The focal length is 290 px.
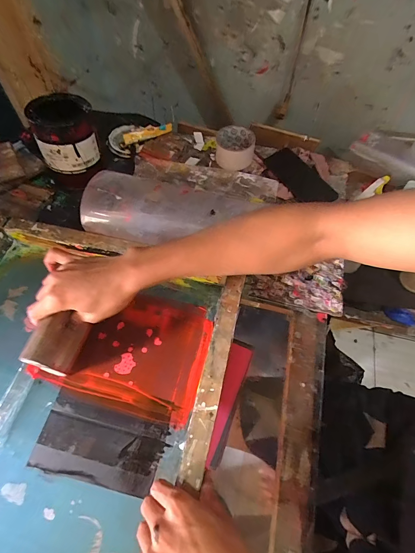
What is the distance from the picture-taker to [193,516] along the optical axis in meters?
0.257

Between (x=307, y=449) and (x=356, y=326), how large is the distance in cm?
83.7

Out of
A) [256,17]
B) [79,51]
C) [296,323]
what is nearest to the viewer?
[296,323]

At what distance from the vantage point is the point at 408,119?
31.60 inches

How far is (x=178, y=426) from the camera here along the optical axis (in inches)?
15.06

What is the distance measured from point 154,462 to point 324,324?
317 millimetres

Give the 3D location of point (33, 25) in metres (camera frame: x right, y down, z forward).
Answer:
(-0.380, -0.547, 0.639)

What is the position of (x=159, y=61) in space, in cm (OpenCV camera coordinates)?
(-14.0, -62.7, 85.4)

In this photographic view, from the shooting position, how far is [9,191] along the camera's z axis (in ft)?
1.797

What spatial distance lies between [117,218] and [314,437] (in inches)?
16.86

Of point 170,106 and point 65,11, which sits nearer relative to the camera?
point 65,11

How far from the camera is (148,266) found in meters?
0.324

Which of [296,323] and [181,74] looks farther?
[181,74]

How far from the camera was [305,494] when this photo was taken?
0.356 metres

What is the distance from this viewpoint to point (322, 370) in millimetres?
432

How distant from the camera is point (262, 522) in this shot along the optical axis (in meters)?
0.490

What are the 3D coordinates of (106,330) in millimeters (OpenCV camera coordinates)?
(-154, 82, 446)

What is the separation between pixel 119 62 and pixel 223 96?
323mm

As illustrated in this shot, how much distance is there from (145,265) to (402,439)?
403 millimetres

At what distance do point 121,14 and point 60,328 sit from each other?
855 mm

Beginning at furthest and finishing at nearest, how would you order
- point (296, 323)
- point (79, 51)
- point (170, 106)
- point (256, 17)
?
point (170, 106) → point (79, 51) → point (256, 17) → point (296, 323)

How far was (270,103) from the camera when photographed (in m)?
0.899

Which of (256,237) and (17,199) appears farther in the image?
(17,199)
